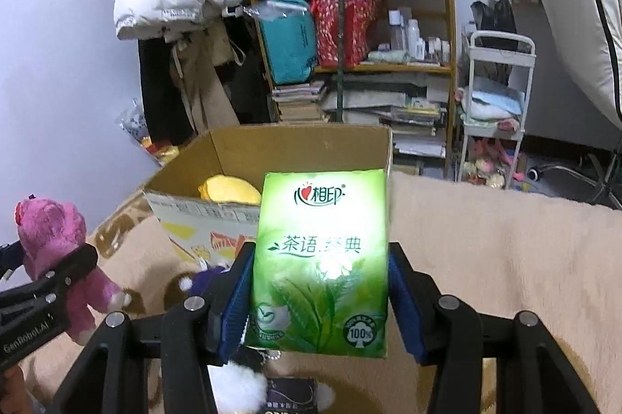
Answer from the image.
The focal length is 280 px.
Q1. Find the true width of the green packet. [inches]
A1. roughly 1.9 inches

